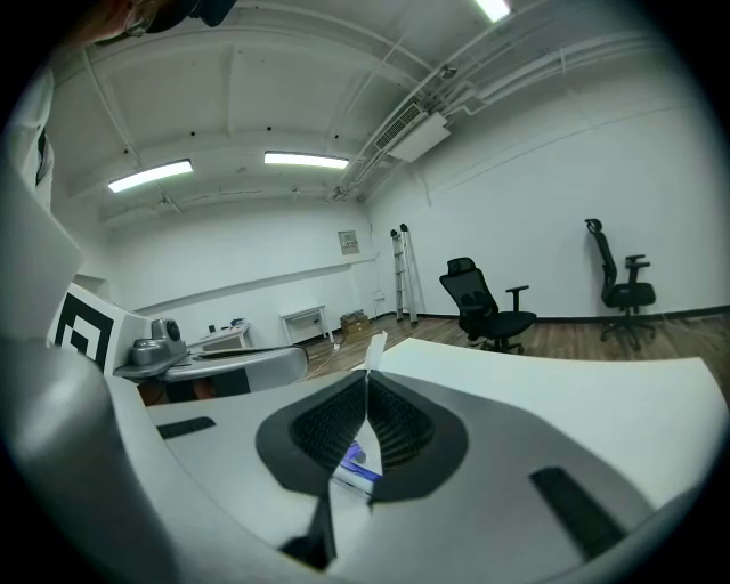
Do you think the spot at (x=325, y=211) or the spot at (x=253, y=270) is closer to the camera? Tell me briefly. the spot at (x=253, y=270)
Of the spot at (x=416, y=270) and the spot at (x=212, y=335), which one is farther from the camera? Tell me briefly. That's the spot at (x=416, y=270).
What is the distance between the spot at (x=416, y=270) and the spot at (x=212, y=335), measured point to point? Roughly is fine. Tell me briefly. Close to 3.6 m.
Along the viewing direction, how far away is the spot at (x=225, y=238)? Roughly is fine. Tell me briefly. Depth: 2.6 m.
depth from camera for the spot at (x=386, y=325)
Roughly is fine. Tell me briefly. Around 3.3 m.
